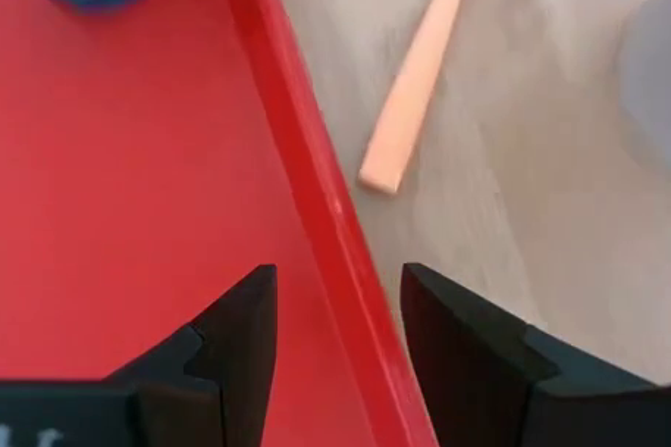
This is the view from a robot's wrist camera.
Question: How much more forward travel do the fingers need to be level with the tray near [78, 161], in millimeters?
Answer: Around 112 millimetres forward.

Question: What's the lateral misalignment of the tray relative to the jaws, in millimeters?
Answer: Maybe 108 millimetres to the left.

